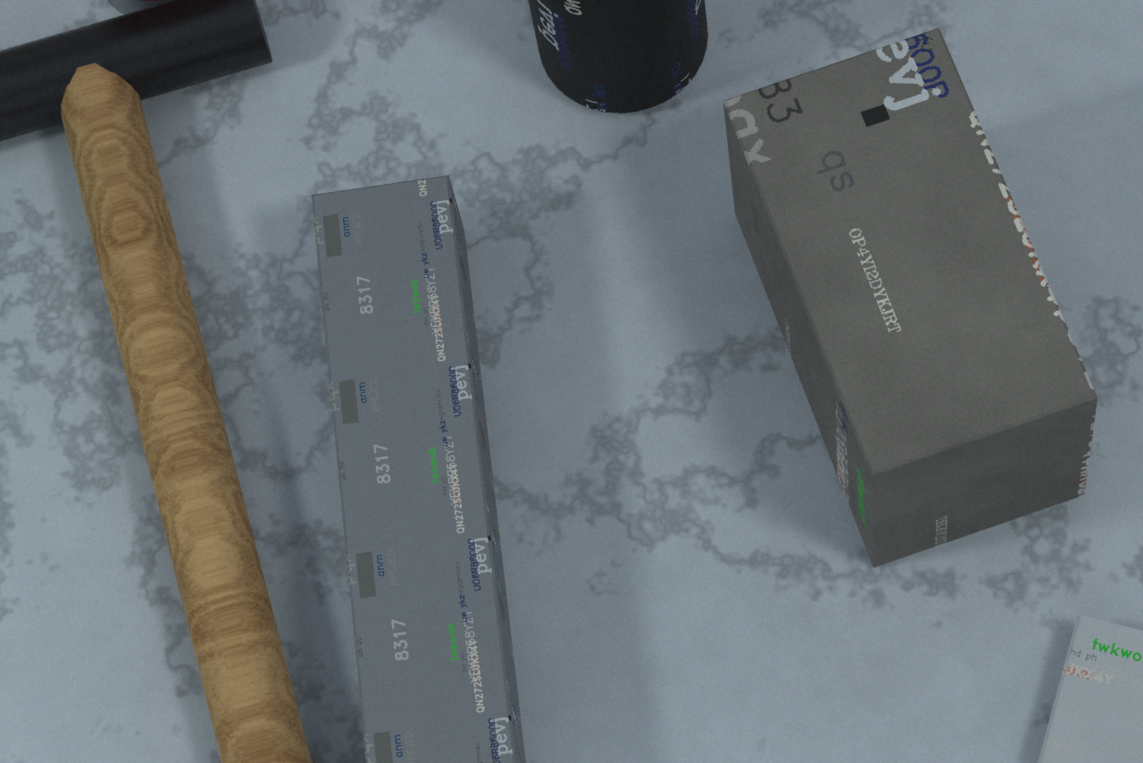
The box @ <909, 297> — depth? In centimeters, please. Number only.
96
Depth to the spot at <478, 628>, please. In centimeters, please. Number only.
97
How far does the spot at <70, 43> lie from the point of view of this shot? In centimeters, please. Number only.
107
